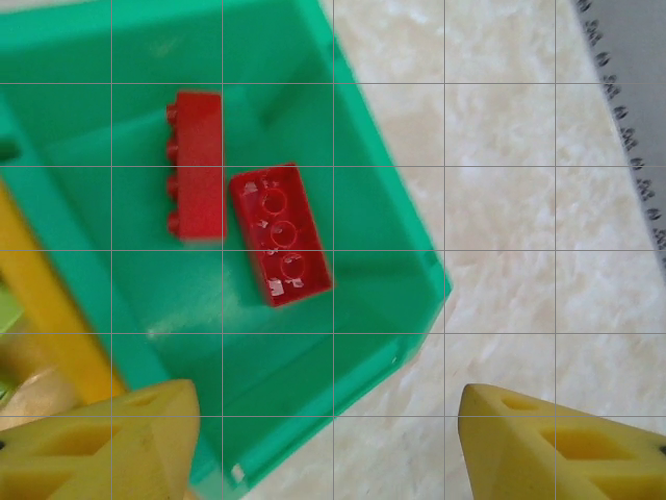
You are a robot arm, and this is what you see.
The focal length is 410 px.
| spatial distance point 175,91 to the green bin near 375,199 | 10.2 cm. |
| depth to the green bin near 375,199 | 16.9 cm. |
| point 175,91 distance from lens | 18.2 cm. |
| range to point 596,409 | 33.0 cm. |
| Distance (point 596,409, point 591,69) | 29.4 cm. |
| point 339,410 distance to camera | 19.2 cm. |
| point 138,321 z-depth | 18.4 cm. |
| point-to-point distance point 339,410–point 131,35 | 17.2 cm. |
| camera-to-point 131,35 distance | 13.2 cm. |
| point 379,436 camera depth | 24.1 cm. |
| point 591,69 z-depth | 36.2 cm. |
